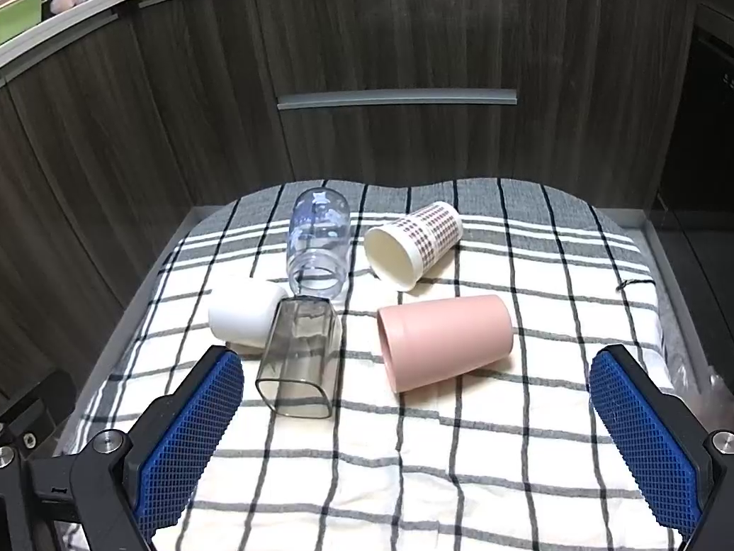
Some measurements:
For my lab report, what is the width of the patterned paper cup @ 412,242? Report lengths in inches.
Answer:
~2.4 inches.
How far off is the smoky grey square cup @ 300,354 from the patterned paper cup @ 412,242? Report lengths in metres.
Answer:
~0.156 metres.
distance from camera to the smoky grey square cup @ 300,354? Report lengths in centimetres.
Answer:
~33.1 centimetres.
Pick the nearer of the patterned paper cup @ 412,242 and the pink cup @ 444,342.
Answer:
The pink cup.
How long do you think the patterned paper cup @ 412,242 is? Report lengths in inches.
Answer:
~4.2 inches.
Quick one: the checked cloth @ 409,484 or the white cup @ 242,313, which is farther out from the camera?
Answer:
The white cup.
